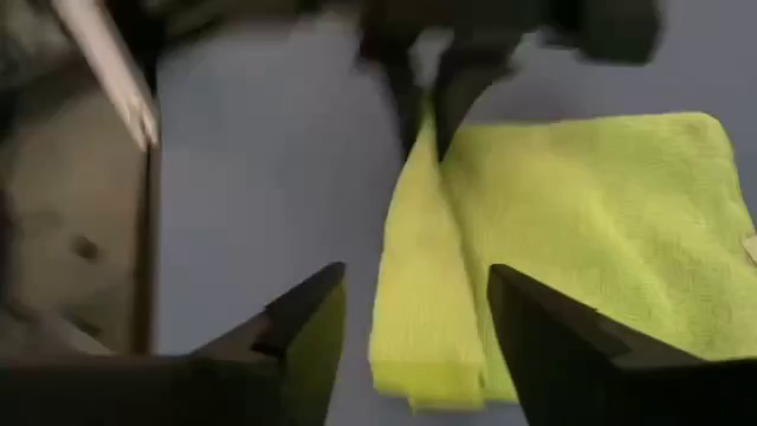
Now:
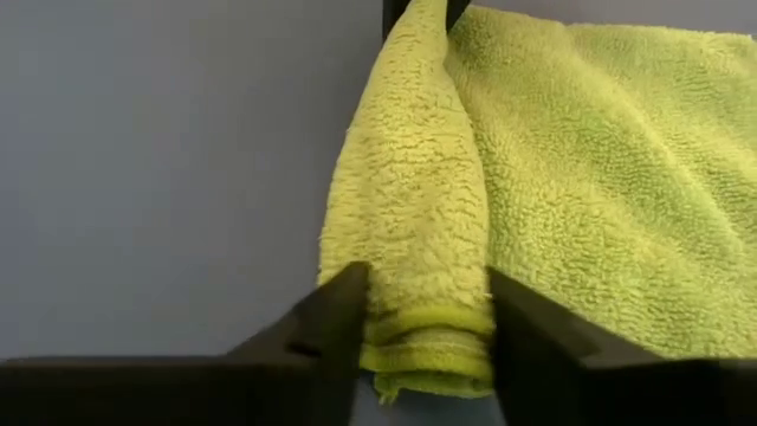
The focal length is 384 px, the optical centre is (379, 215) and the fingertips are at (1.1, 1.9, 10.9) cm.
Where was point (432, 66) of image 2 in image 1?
[428, 194]
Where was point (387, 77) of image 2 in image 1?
[397, 204]
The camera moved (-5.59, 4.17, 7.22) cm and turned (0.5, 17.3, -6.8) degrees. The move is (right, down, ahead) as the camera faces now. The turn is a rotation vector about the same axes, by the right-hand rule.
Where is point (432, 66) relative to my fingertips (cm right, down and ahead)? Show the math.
In image 1: (428, 194)
Lens distortion: small
With the camera's turn undone = (428, 194) rotated by (-0.5, -17.3, 6.8) degrees = (313, 196)
Parallax in y = 196 - 66 = 130 px
Pixels from centre = 196 - 215 = -19 px
Depth = (focal length * move down - pixels from centre * move ahead) / parallax = (384 * 4.17 - (-19) * 7.22) / 130 = (1601.28 - (-137.18)) / 130 = 1738.46 / 130 = 13.4 cm
Right of the camera = (x - centre x) * depth / focal length = (432 - 379) * 13.4 / 384 = 1.8 cm
Down from the camera = (y - centre y) * depth / focal length = (66 - 215) * 13.4 / 384 = -5.2 cm
From the fingertips = (right, down, depth) - fingertips = (1.8, -5.2, 13.4) - (1.1, 1.9, 10.9) = (0.7, -7.1, 2.5) cm
If I closed now, would that point be between the fingertips? no
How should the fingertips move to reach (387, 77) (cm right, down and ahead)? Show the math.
In image 1: (397, 204)
Lens distortion: small
With the camera's turn undone = (397, 204) rotated by (-0.5, -17.3, 6.8) degrees = (280, 202)
Parallax in y = 202 - 77 = 125 px
Pixels from centre = 202 - 215 = -13 px
Depth = (focal length * move down - pixels from centre * move ahead) / parallax = (384 * 4.17 - (-13) * 7.22) / 125 = (1601.28 - (-93.86)) / 125 = 1695.14 / 125 = 13.6 cm
Right of the camera = (x - centre x) * depth / focal length = (387 - 379) * 13.6 / 384 = 0.3 cm
Down from the camera = (y - centre y) * depth / focal length = (77 - 215) * 13.6 / 384 = -4.9 cm
From the fingertips = (right, down, depth) - fingertips = (0.3, -4.9, 13.6) - (1.1, 1.9, 10.9) = (-0.8, -6.8, 2.7) cm
If I closed now, would that point be between the fingertips? no
